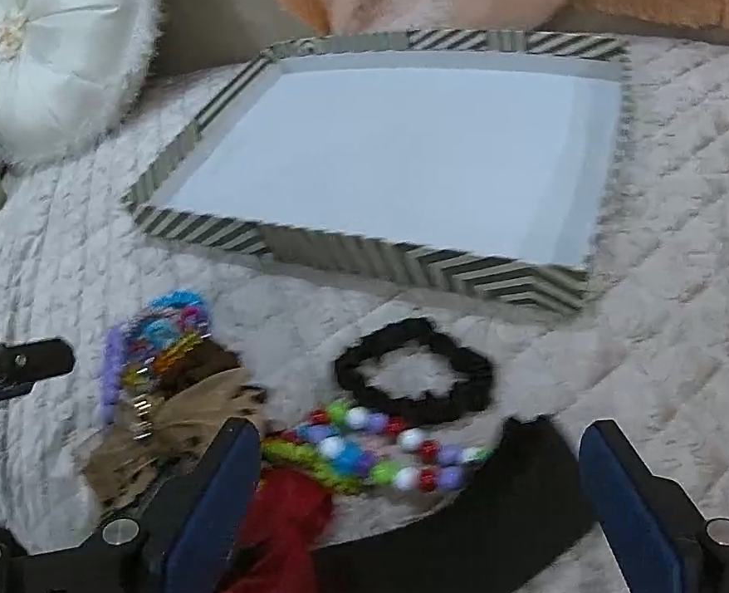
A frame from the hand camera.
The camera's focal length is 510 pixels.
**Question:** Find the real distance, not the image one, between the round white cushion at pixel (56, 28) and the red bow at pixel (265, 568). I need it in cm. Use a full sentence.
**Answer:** A string stretched from the round white cushion at pixel (56, 28) to the red bow at pixel (265, 568) would measure 59cm.

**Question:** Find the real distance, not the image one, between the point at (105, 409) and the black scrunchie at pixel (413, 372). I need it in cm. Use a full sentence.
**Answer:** A string stretched from the point at (105, 409) to the black scrunchie at pixel (413, 372) would measure 19cm.

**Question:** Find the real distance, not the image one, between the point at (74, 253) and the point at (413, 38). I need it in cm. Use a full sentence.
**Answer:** A string stretched from the point at (74, 253) to the point at (413, 38) would measure 35cm.

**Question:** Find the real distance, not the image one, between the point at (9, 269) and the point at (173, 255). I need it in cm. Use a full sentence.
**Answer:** A string stretched from the point at (9, 269) to the point at (173, 255) would measure 24cm.

